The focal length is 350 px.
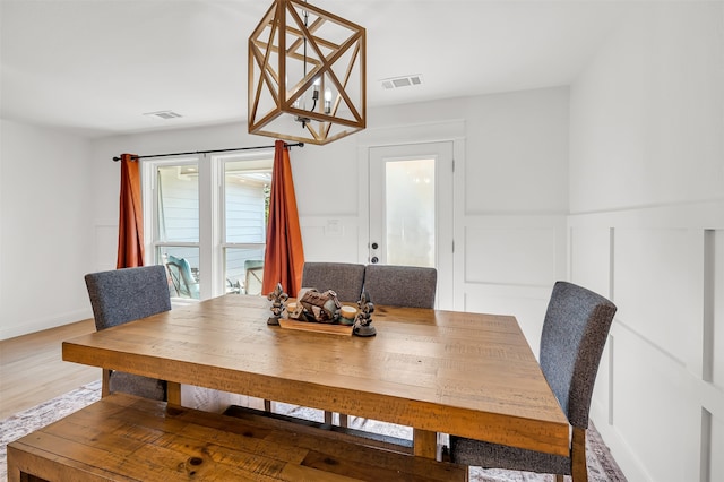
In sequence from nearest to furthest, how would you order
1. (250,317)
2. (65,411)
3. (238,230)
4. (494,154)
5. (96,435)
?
(96,435)
(250,317)
(65,411)
(494,154)
(238,230)

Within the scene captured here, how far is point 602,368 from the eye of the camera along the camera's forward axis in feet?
7.39

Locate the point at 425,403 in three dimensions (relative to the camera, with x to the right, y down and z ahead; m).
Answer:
(0.18, 0.45, 0.96)

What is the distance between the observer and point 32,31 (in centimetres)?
212

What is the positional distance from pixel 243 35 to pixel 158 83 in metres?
1.17

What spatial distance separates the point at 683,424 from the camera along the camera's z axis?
52.8 inches

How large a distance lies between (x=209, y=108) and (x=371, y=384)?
334 cm

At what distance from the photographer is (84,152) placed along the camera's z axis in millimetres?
4660

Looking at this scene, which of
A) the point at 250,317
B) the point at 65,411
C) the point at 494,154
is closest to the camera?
the point at 250,317

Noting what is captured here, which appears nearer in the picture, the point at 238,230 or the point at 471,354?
the point at 471,354

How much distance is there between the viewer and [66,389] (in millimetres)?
2746

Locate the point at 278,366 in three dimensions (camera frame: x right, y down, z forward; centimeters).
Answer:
(-28, 43, 120)

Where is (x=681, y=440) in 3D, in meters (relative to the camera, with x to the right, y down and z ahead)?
(1.24, 0.77, 1.35)

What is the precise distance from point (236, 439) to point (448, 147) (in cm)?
279

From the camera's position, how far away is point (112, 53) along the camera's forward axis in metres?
2.38

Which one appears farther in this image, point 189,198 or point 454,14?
point 189,198

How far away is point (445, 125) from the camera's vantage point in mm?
3203

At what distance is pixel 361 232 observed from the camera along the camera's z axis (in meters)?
3.46

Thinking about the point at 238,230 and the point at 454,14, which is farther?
the point at 238,230

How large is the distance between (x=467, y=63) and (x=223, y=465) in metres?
2.73

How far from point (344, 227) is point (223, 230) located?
1.62 metres

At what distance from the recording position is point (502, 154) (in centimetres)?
306

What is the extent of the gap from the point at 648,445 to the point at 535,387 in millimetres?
1112
